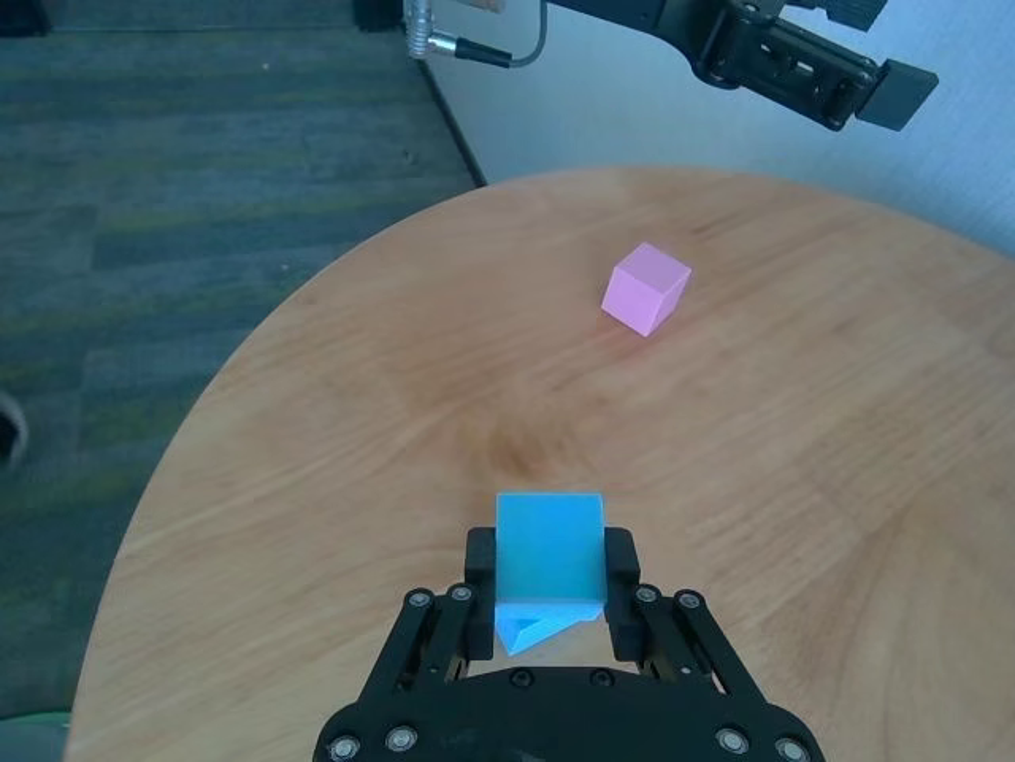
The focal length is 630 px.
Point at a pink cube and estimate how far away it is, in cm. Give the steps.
Location: (651, 278)
Opposite edges: (624, 323), (663, 254)
Span in pixels = sqrt((663 - 624)^2 + (323 - 254)^2) = 79 px
Actual span ≈ 4.1 cm
Distance = focal length * actual span / span in pixels = 630 * 4.1 / 79 = 32.7 cm
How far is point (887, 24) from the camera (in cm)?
51.4
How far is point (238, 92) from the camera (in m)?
1.80
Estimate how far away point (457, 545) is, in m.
0.25
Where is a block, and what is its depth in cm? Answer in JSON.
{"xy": [551, 554], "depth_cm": 16.9}
